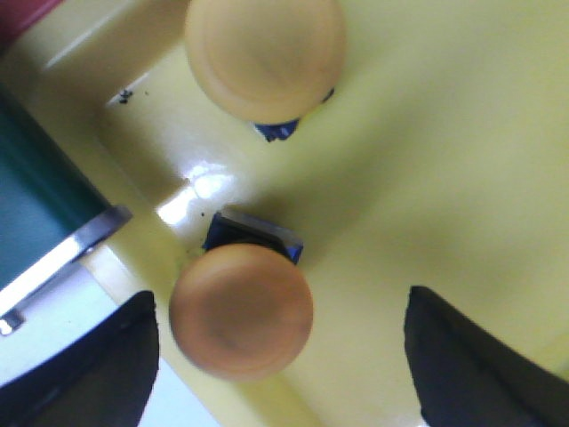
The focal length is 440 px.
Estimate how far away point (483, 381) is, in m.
0.077
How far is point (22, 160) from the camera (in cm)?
11.5
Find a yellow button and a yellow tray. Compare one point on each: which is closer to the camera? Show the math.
Yellow button: pixel (240, 310), depth ≈ 11.6 cm
Yellow tray: pixel (463, 160), depth ≈ 19.0 cm
Depths: 11.6 < 19.0
Closer: yellow button
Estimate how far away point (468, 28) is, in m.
0.183
